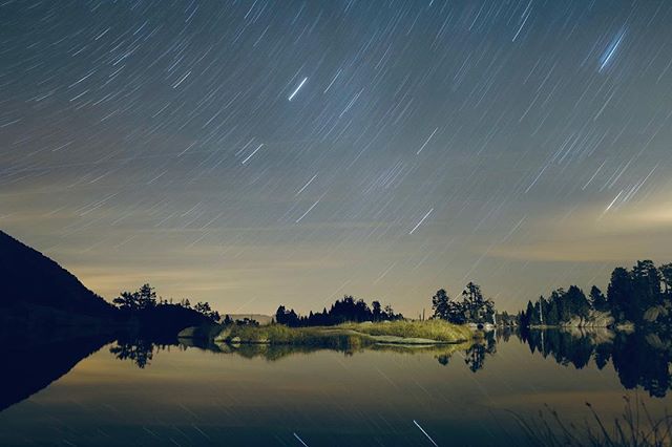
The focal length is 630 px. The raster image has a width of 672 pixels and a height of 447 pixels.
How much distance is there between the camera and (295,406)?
72.3 feet

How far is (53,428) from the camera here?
18.5 meters

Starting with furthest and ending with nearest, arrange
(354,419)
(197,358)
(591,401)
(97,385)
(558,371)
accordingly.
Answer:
(197,358)
(558,371)
(97,385)
(591,401)
(354,419)

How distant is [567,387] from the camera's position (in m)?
26.9

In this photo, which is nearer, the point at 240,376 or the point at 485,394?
the point at 485,394

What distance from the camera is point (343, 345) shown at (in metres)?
59.0

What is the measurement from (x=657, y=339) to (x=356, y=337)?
120 ft

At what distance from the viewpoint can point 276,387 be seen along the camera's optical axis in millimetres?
26781

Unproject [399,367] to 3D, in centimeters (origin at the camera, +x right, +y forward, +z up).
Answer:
(355, 3516, -808)

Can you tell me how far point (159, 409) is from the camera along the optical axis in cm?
2175

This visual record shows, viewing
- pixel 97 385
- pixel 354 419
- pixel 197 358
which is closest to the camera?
pixel 354 419

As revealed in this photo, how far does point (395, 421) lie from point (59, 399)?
13.6m

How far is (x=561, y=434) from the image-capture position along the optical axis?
16.3 meters

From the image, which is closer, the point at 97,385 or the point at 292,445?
the point at 292,445

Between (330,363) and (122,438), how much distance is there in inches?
885

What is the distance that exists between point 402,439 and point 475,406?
5.95m

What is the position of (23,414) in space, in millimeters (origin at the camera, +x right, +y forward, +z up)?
(-10246, 20609, -6285)

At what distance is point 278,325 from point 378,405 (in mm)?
45385

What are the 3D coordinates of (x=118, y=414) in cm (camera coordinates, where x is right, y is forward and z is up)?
(-729, 2103, -641)

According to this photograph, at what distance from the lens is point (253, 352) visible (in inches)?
1975

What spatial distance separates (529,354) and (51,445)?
41.4m

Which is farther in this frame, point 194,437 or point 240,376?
point 240,376

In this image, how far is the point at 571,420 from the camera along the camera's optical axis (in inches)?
727
